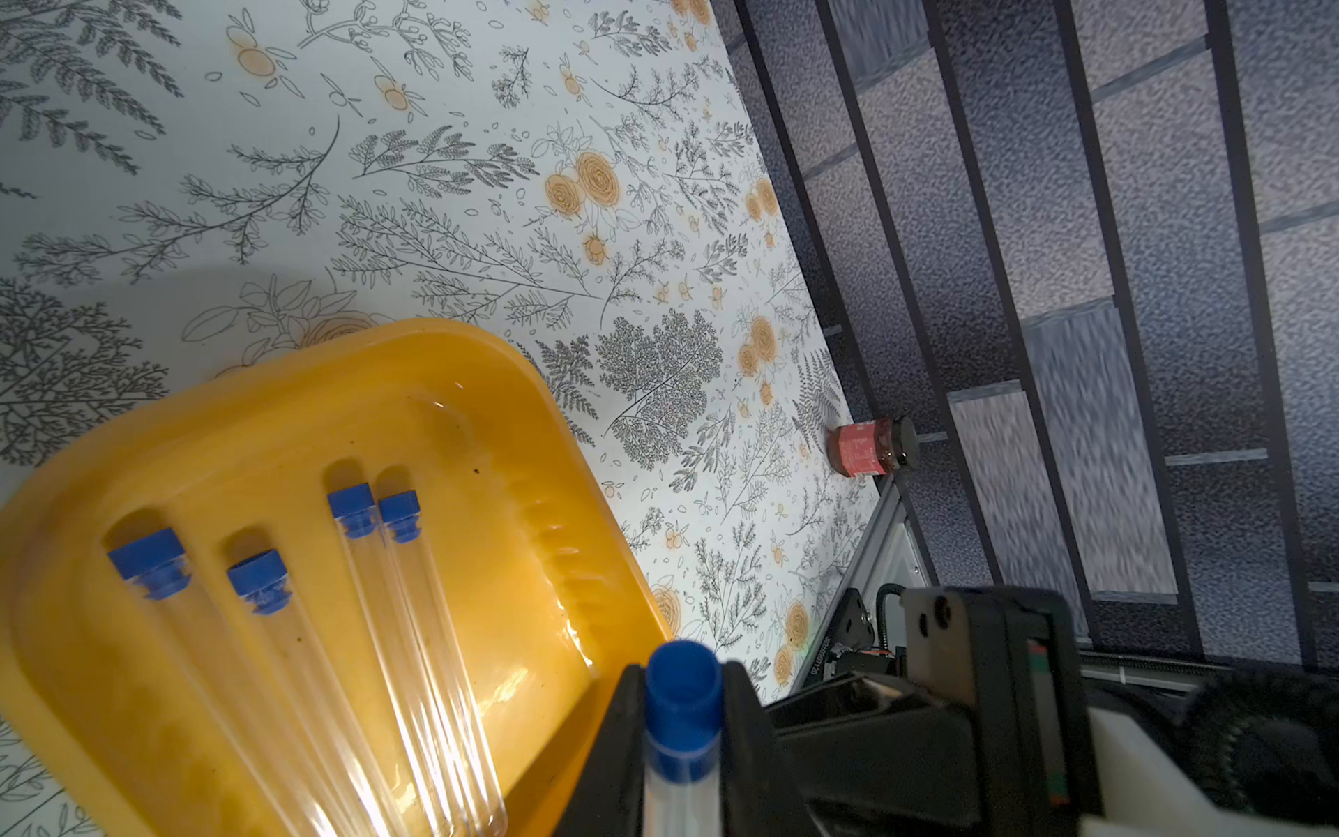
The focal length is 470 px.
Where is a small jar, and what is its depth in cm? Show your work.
Location: (876, 446)
Endpoints: (867, 422), (877, 474)
Span in pixels = √((877 − 867)² + (474 − 422)²) = 53 px
Real span ≈ 5.4 cm
Distance from the camera = focal length × real span / span in pixels = 470 × 5.4 / 53 = 47.9 cm
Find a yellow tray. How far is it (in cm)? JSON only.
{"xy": [411, 405], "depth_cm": 23.2}
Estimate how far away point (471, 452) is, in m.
0.249
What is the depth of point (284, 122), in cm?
21.5
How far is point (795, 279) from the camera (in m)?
0.562
